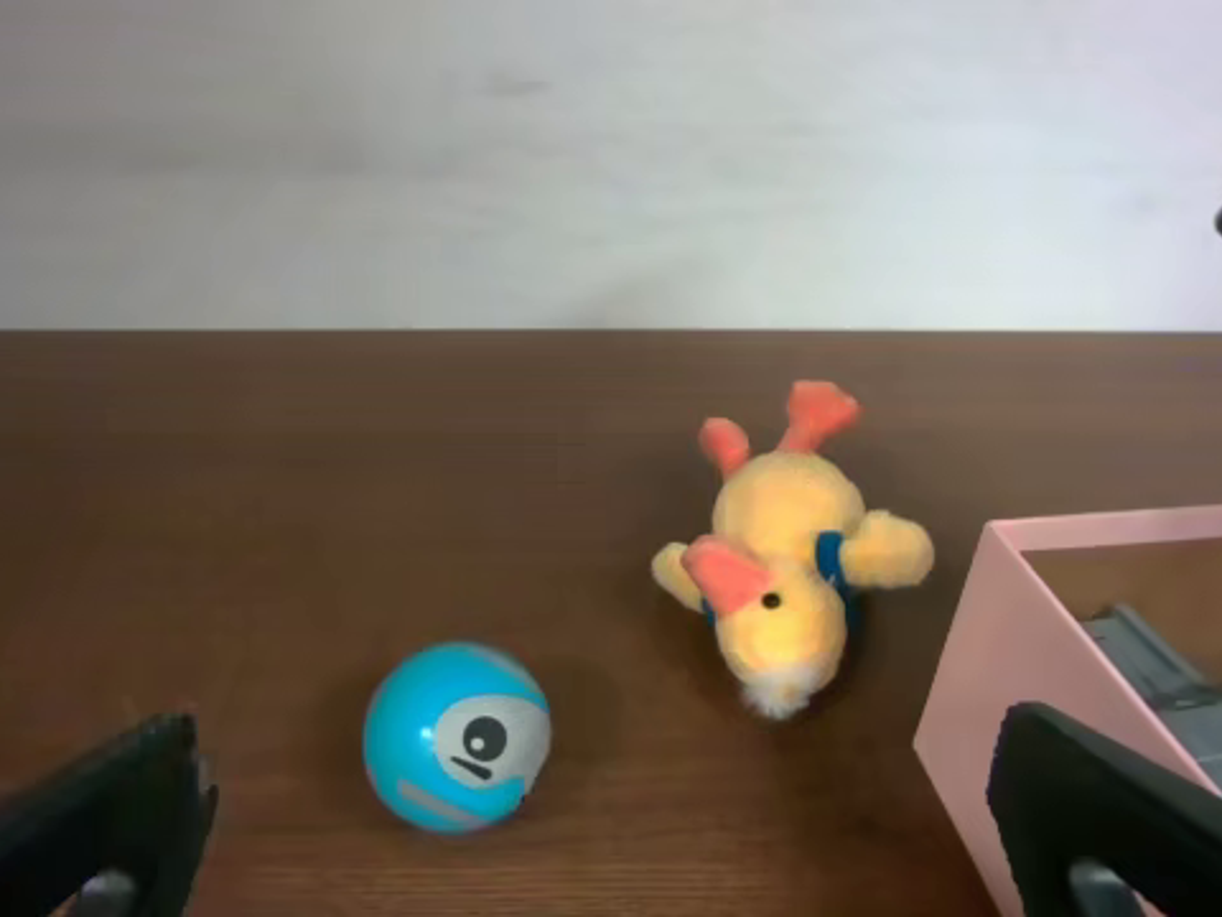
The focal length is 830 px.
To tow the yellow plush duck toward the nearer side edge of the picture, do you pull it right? yes
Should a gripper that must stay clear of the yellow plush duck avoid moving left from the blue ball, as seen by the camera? no
